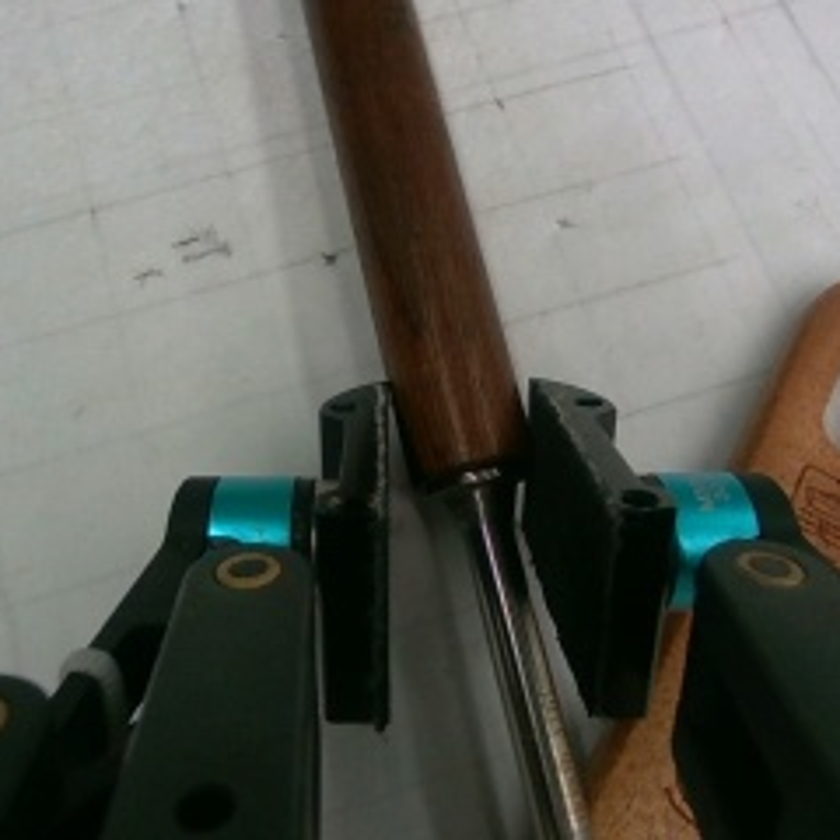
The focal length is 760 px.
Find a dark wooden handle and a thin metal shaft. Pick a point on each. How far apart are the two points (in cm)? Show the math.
Dark wooden handle: at (439, 334), depth ≈ 9.1 cm
Thin metal shaft: at (481, 498), depth ≈ 8.8 cm
Offset in the image plane ≈ 2.0 cm
Depth offset = 9.1 - 8.8 = 0.3 cm
Distance = √(offset in the image plane² + depth offset²) = √(2.0² + 0.3²) = 2.0 cm
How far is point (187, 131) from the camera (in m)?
0.128
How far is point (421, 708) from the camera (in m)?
0.104
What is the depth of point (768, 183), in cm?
12.6
